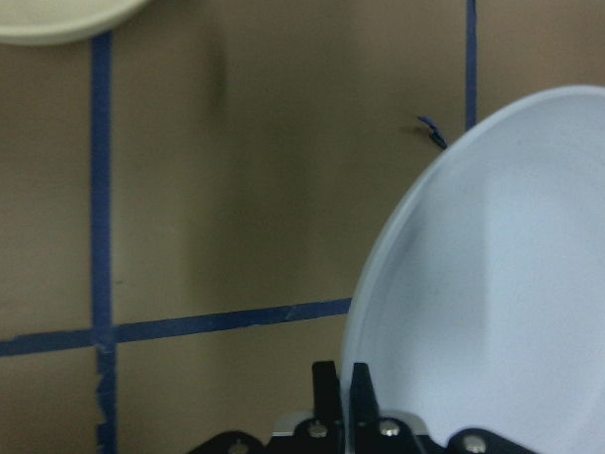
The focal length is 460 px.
Going by depth from the camera, is the surface at (604,111) the nearer one relative to the surface at (109,314)? Yes or no?
Answer: Yes
Going by depth from the camera, is the surface at (590,43) the nearer one relative to the surface at (141,49)? Yes or no?
Answer: No
Going by depth from the camera, is the surface at (229,215) the nearer one relative to the surface at (474,44)? Yes or no?
Answer: Yes
